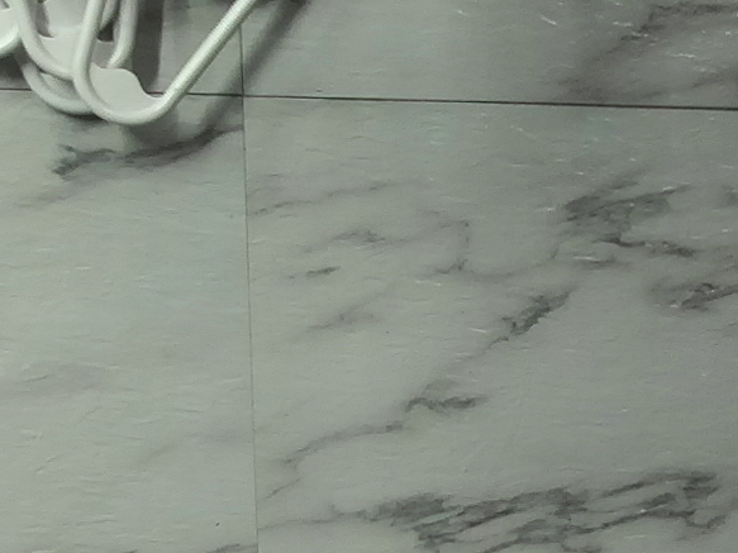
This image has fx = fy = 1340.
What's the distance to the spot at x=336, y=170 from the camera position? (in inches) About 22.9in.
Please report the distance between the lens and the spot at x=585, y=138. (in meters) About 0.589m.
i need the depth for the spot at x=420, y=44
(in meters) About 0.576m.
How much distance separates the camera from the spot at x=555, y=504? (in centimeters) About 61.5cm.
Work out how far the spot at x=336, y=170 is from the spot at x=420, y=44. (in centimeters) About 6.3cm.
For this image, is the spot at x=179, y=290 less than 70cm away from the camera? Yes.
